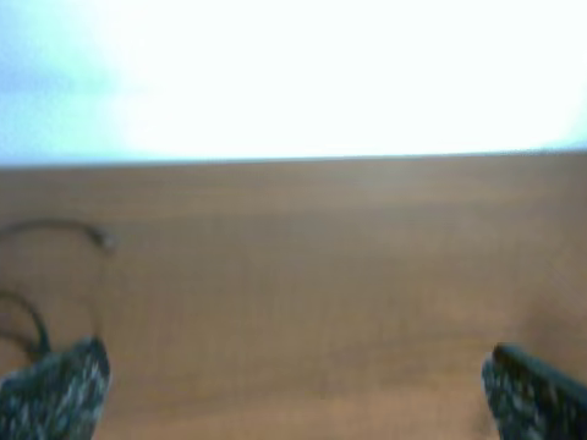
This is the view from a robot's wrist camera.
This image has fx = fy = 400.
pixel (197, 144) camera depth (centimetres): 65
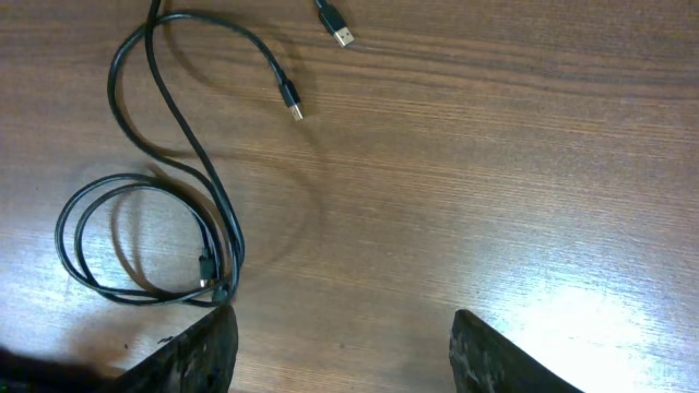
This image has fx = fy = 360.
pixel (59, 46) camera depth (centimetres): 32
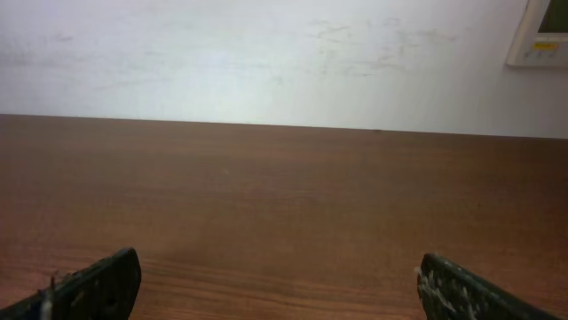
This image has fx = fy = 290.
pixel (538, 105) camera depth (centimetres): 56
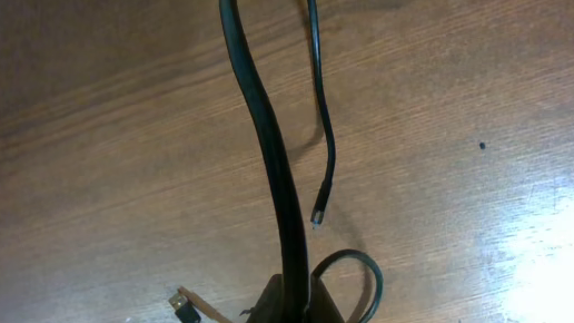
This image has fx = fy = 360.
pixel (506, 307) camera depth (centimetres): 27
